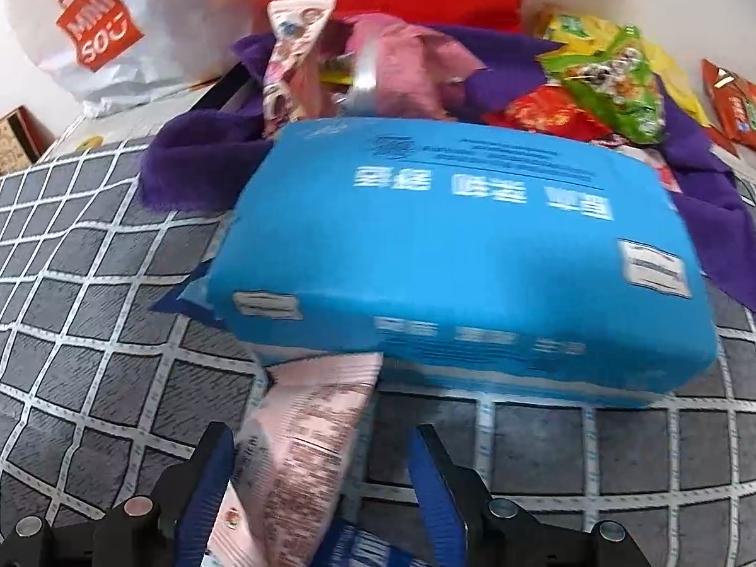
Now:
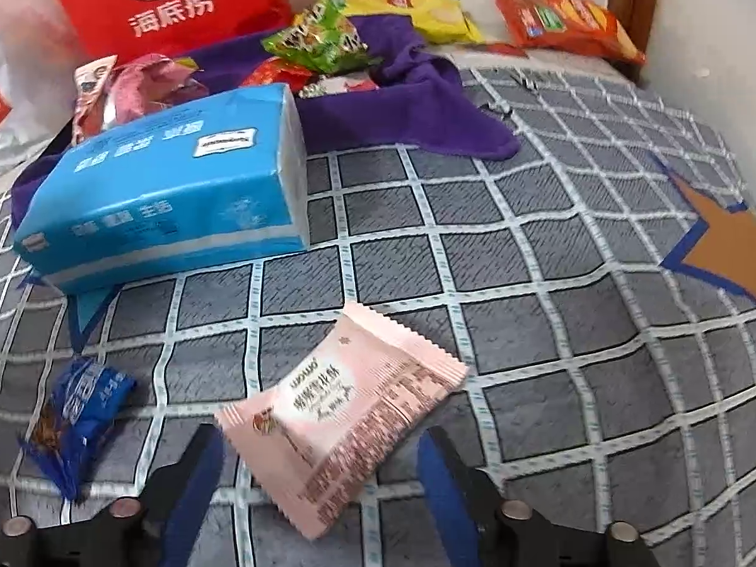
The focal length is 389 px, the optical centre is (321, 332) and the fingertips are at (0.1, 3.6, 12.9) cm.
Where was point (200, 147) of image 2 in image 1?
[631, 265]
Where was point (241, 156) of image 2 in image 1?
[684, 312]
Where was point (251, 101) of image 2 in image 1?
[646, 193]
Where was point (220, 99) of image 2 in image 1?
[598, 162]
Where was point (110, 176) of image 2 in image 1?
[466, 235]
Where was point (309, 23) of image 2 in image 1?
[623, 67]
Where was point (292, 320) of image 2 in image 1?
[627, 504]
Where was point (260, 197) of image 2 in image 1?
[678, 374]
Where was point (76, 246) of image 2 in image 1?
[357, 335]
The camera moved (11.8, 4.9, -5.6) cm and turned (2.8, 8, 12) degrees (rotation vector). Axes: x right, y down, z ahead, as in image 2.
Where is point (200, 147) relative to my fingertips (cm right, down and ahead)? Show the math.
In image 1: (631, 265)
Lens distortion: too large to triangulate
Depth by eye: about 14.8 cm
Right of the camera: about -5.2 cm
Down from the camera: about -8.0 cm
Offset = (right, down, depth) - fingertips = (-5.2, -8.0, 14.8) - (0.1, 3.6, 12.9) = (-5.3, -11.6, 1.9) cm
If I closed now, would that point be between the fingertips? no
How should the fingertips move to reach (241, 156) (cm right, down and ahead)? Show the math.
In image 1: (684, 312)
Lens distortion: too large to triangulate
Depth by eye: about 14.2 cm
Right of the camera: about -3.2 cm
Down from the camera: about -7.0 cm
Offset = (right, down, depth) - fingertips = (-3.2, -7.0, 14.2) - (0.1, 3.6, 12.9) = (-3.3, -10.6, 1.3) cm
If I closed now, would that point be between the fingertips? no
